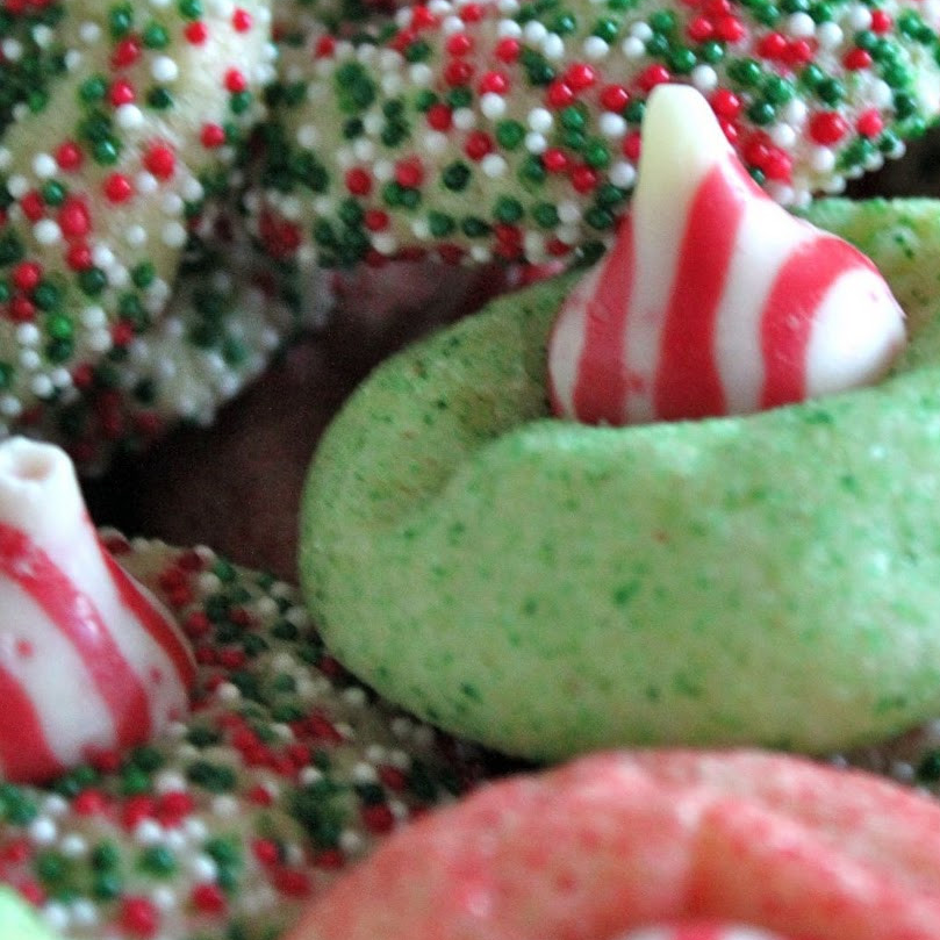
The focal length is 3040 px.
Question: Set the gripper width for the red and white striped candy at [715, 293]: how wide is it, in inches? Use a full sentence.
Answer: The real-world width of the red and white striped candy at [715, 293] is close to 0.7 inches.

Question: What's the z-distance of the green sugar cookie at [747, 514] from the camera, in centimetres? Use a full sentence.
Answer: The z-distance from the camera to the green sugar cookie at [747, 514] is 16.6 centimetres.

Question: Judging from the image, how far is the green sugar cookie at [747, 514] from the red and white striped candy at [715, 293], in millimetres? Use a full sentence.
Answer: In the real scene, the green sugar cookie at [747, 514] and the red and white striped candy at [715, 293] are separated by 16 millimetres, point to point.

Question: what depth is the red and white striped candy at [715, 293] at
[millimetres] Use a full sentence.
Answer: Along the camera's viewing axis, the red and white striped candy at [715, 293] is 177 millimetres out.

